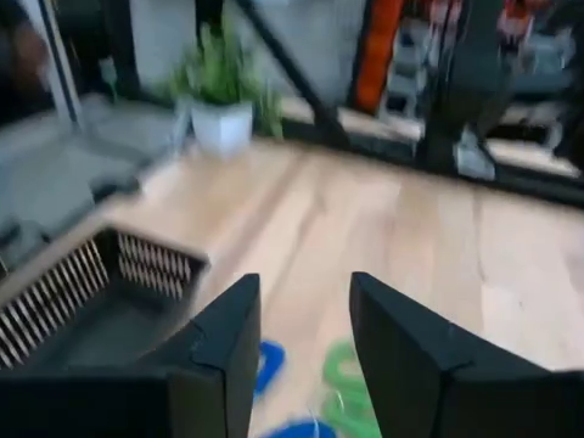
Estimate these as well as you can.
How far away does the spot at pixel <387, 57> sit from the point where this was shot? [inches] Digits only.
100.5
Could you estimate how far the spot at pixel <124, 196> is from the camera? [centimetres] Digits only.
47.1
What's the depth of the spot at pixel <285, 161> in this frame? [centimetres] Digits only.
58.8
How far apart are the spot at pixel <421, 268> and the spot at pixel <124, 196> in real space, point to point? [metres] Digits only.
0.354
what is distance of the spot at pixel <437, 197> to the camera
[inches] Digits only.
21.6
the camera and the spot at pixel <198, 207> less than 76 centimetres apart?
yes
